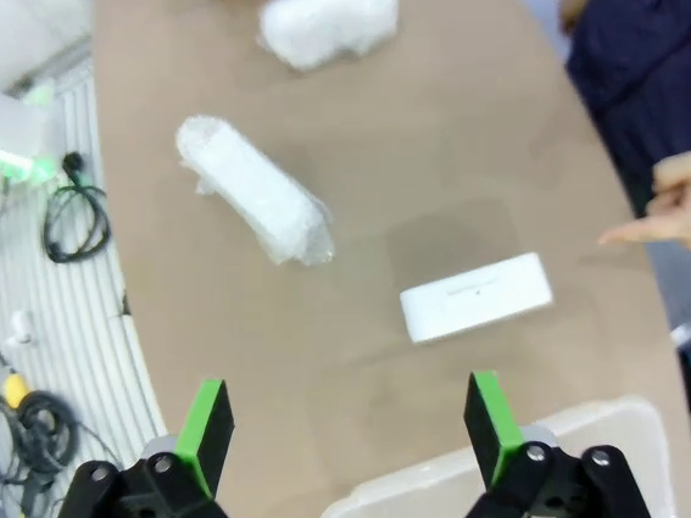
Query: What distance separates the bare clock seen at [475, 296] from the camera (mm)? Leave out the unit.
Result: 379
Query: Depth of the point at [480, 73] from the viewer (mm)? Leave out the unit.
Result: 480
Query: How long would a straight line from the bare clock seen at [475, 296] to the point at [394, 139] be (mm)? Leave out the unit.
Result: 204
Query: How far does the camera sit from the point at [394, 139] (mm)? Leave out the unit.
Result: 482
